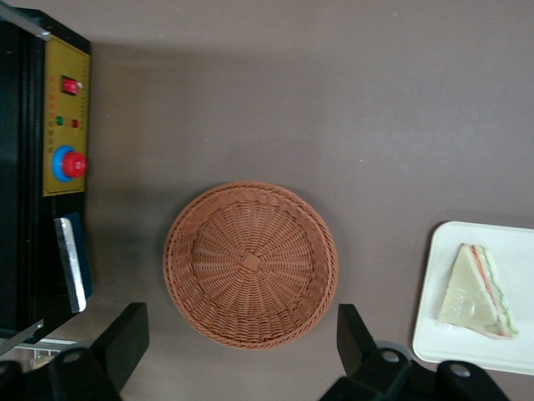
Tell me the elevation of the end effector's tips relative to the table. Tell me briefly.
I'd estimate 41.2 centimeters.
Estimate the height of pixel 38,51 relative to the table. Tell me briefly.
Its height is 12.6 centimeters.
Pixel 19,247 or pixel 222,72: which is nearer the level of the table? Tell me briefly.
It's pixel 222,72.
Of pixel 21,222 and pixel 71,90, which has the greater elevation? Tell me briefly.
It's pixel 21,222.
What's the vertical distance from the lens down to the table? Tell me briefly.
The camera is at 56.4 centimeters.
